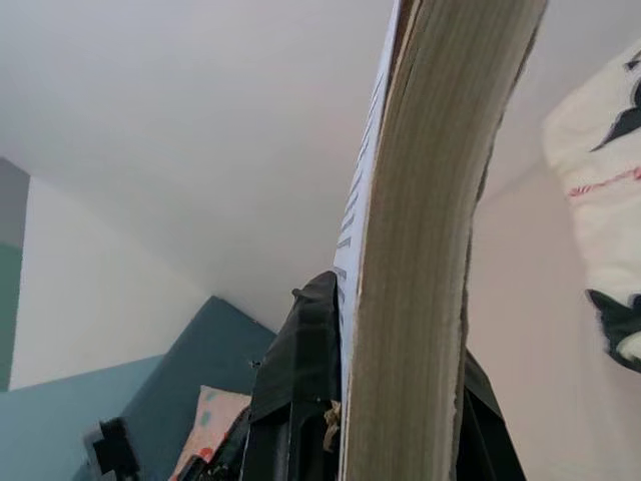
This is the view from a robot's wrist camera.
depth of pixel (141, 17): 34.6 in.
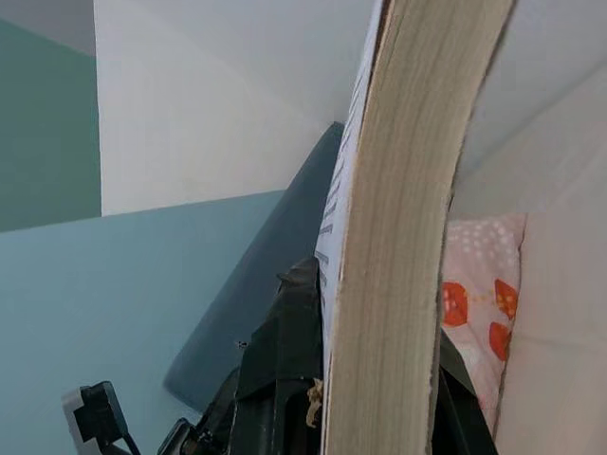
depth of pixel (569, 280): 23.0 in.
